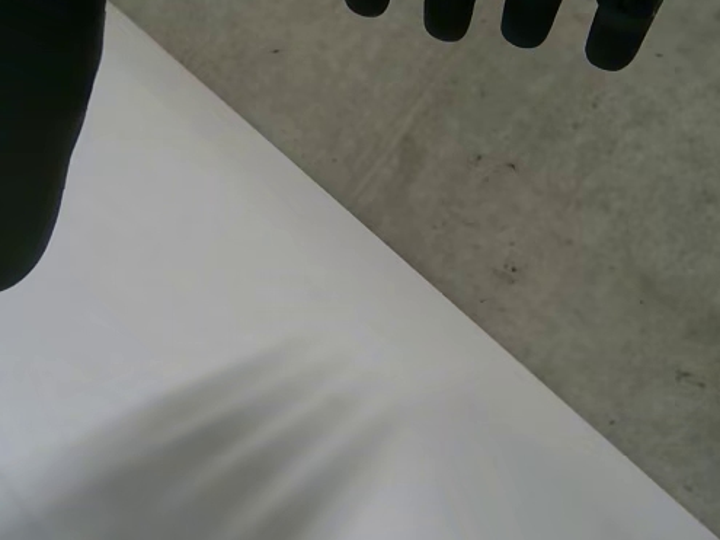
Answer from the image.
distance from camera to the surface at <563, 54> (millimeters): 607
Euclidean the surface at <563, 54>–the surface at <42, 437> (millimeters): 592
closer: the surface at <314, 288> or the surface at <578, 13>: surface at <314, 288>
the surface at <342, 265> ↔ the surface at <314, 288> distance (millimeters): 83
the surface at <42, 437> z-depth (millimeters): 237
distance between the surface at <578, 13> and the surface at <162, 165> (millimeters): 454
